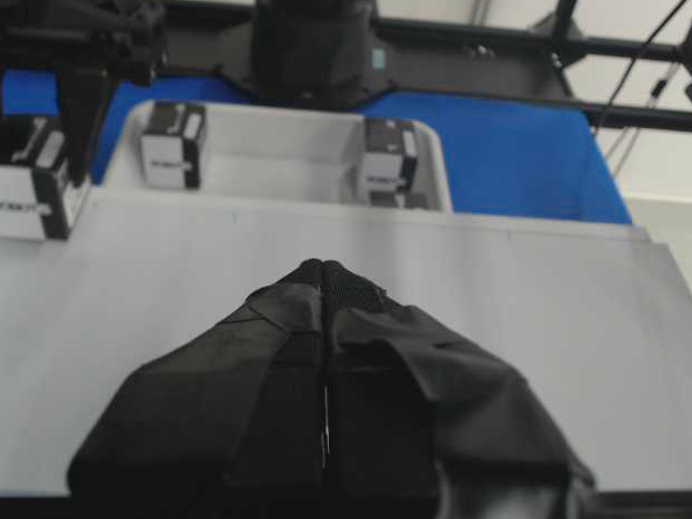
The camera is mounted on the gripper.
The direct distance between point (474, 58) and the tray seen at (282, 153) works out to 32 centimeters.
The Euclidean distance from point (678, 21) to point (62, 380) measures 157 centimeters.
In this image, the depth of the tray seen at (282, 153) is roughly 66 centimeters.
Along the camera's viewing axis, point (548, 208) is 65 centimeters out.
